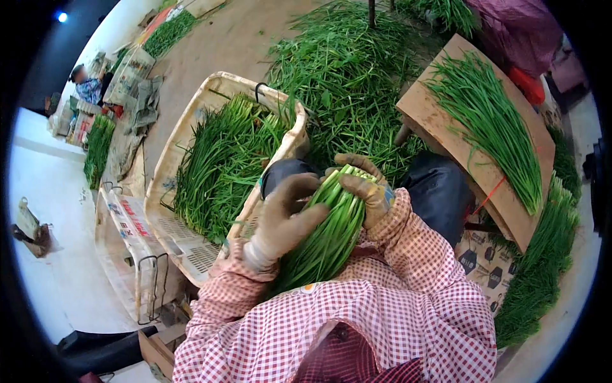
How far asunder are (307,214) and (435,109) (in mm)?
408

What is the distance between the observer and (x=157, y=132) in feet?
3.758

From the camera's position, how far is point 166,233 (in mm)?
632

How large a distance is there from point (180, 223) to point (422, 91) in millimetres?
1058

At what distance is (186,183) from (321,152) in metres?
0.611

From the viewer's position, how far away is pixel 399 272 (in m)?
0.289

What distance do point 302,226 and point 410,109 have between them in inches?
14.86

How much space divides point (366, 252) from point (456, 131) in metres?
0.362

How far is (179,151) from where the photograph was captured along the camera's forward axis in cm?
67.5

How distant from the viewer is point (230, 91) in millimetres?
681

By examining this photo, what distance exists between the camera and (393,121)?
2.447ft

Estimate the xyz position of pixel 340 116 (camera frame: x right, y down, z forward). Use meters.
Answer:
(0.125, -0.270, 0.708)

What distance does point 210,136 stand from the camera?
697 millimetres

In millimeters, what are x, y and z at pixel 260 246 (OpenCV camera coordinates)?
(-66, 82, 259)

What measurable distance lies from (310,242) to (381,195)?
0.136 metres

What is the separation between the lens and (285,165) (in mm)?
443

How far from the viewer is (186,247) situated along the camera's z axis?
655mm

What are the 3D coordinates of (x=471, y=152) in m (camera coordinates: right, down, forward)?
(0.397, -0.084, 0.344)
